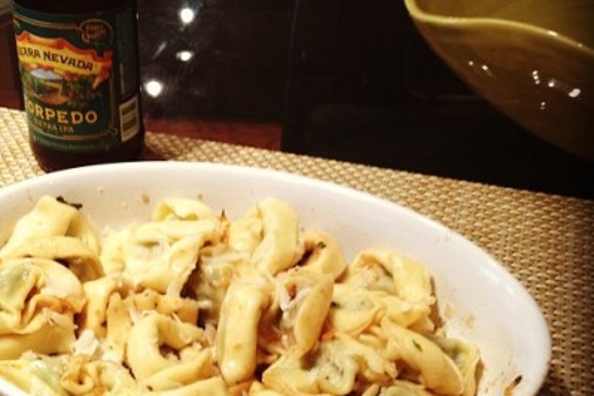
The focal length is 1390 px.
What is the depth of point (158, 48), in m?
0.815
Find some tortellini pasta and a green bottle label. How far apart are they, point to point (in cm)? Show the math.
Tortellini pasta: at (218, 331), depth ≈ 56.8 cm
Green bottle label: at (79, 78), depth ≈ 65.9 cm
Offset in the image plane ≈ 12.9 cm
Depth offset = 65.9 - 56.8 = 9.1 cm
Distance = √(offset in the image plane² + depth offset²) = √(12.9² + 9.1²) = 15.8 cm
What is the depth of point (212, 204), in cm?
63.4
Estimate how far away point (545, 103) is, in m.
0.642
